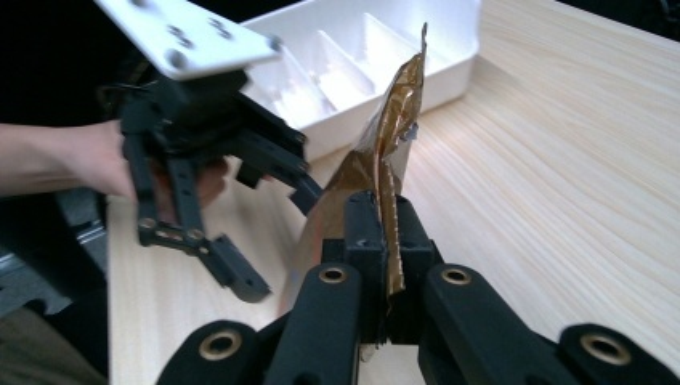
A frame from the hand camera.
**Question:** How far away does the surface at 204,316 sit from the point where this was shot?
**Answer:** About 256 millimetres

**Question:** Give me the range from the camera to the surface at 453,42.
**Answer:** About 365 millimetres

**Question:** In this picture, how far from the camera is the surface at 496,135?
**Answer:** About 324 millimetres

